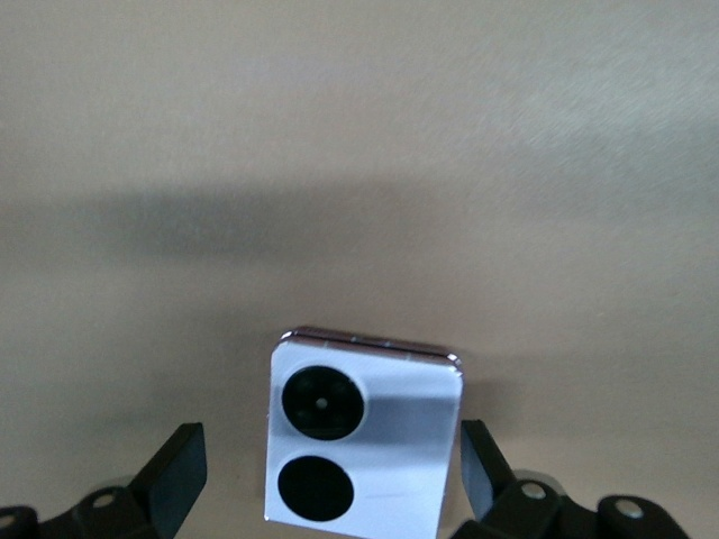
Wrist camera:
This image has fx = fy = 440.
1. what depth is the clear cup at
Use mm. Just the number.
Not in view.
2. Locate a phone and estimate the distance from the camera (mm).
(362, 444), 169 mm
